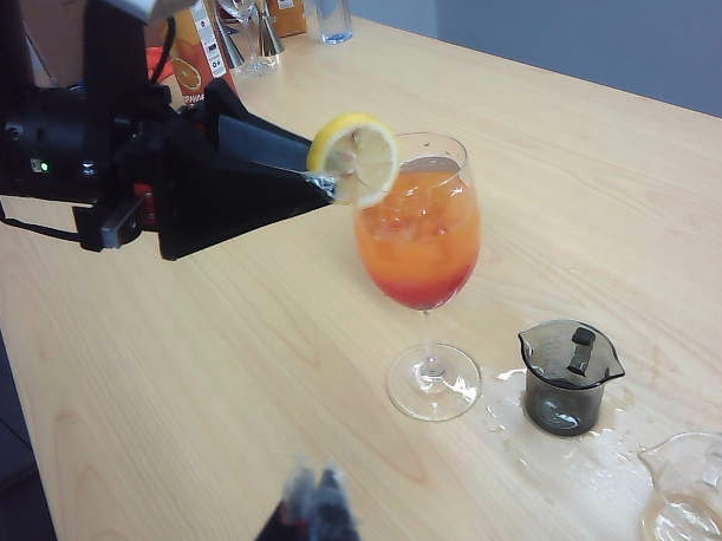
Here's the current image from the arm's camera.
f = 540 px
How far back from the lens is point 459,187 in cm? 30.5cm
how far away is point 571,142 from the camera in this shot
Use cm. 65.3cm
What's the camera-distance offset of point 680,269 beyond point 714,418 in cm? 10.6cm
distance camera point 395,273
Use cm. 30.4cm
